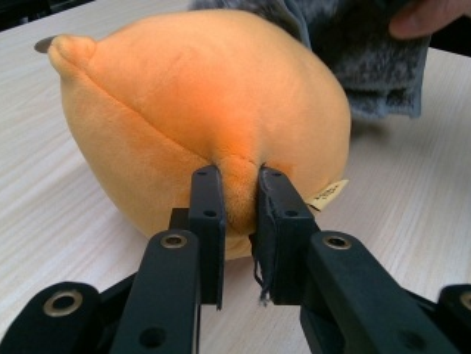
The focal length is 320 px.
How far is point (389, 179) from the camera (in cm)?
21.7
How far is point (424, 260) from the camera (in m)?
0.174
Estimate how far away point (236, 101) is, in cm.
10.0
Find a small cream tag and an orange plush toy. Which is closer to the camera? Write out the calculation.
Small cream tag: pixel (320, 201), depth ≈ 14.9 cm
Orange plush toy: pixel (199, 92), depth ≈ 9.9 cm
Comparison: 9.9 < 14.9
Closer to the camera: orange plush toy
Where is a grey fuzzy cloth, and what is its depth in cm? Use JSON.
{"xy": [377, 62], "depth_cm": 18.8}
